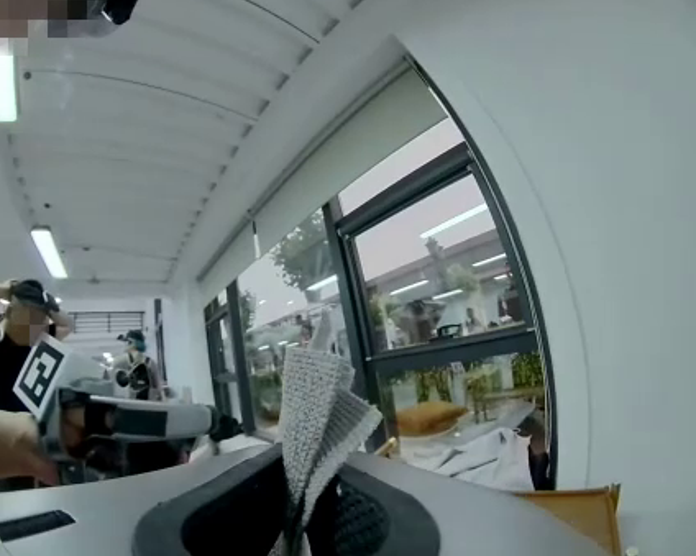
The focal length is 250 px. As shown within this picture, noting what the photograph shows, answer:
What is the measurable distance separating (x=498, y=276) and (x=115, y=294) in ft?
14.184

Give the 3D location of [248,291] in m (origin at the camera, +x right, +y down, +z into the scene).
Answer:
(-1.017, 0.116, 2.433)

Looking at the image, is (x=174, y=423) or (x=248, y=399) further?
(x=248, y=399)

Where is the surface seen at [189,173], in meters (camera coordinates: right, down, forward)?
(-1.411, -1.046, 1.990)

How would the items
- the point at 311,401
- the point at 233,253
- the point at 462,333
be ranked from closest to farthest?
the point at 311,401, the point at 462,333, the point at 233,253

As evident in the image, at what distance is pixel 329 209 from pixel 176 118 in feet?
4.495

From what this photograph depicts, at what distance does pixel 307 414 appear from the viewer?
79mm

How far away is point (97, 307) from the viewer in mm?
2632

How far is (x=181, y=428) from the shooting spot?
0.133 meters

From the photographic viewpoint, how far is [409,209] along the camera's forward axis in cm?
134.7

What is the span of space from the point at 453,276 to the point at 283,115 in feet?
5.132

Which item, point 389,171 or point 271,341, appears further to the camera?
point 271,341

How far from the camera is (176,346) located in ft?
9.967

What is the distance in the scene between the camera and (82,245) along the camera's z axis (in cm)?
200.0

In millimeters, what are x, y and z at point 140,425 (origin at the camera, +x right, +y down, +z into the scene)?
(-145, 102, 117)

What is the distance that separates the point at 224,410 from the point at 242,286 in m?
1.677

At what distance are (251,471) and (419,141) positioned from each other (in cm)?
155.4

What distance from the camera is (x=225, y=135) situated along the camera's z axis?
1817 millimetres

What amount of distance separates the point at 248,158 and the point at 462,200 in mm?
1671

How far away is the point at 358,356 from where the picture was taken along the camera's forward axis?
1.351m

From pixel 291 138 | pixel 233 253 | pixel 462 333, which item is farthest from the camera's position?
pixel 233 253

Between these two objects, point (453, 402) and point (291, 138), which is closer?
point (453, 402)

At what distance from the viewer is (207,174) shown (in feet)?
6.886
